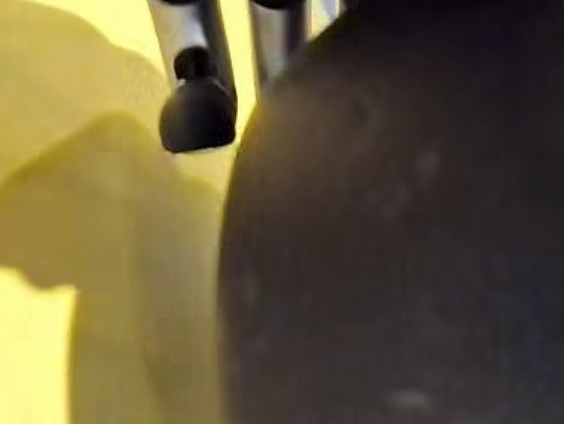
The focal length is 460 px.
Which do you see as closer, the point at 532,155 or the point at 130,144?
the point at 532,155

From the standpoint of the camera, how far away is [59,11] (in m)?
0.149

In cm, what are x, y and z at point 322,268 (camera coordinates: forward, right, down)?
(5.2, 0.5, 0.6)

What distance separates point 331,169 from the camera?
53 mm

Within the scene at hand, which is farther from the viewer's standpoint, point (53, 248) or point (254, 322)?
point (53, 248)

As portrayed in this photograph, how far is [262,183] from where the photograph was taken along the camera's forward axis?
0.063 m

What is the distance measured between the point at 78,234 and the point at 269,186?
3.77 inches

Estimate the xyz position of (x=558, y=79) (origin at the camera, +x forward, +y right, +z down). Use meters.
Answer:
(0.037, 0.022, -0.011)

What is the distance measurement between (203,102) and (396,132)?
6.3 cm

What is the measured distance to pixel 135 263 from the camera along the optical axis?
148 mm

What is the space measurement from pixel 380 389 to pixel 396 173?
0.022 meters

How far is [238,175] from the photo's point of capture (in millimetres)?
68

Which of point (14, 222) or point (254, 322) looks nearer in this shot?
point (254, 322)

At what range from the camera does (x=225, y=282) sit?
0.066 meters

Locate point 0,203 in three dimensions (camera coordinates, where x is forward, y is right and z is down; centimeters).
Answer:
(12.6, -7.2, -0.2)

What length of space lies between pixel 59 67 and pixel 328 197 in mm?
123

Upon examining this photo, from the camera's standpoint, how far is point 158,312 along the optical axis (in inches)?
5.91

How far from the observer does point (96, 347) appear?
13.4 cm

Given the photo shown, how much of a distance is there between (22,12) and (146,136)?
0.045 metres

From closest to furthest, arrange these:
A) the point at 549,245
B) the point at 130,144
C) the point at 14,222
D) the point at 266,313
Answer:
the point at 549,245, the point at 266,313, the point at 14,222, the point at 130,144

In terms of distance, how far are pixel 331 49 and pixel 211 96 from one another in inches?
1.99

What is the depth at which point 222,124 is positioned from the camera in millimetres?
104

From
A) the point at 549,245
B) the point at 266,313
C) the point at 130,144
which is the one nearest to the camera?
the point at 549,245
